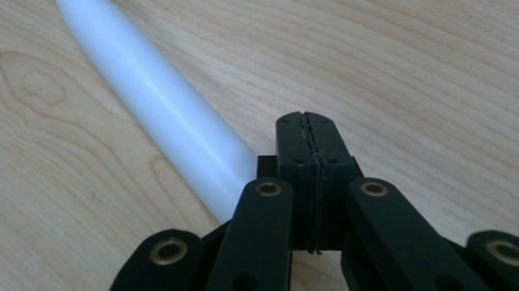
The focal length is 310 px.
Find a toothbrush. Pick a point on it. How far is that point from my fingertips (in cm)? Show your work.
Where the fingertips would meet: at (301, 136), depth ~ 11.2 cm
Toothbrush: at (212, 157), depth ~ 9.6 cm
Forward = object depth - fingertip depth = 9.6 - 11.2 = -1.6 cm
Right of the fingertips ~ -2.8 cm
Down from the fingertips ~ 0.6 cm
Total distance = sqrt(forward**2 + right**2 + down**2) = sqrt((-1.6)**2 + (-2.8)**2 + 0.6**2) = 3.3 cm
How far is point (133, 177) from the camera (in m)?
0.128
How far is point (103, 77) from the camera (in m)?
0.145
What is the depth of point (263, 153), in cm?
12.8
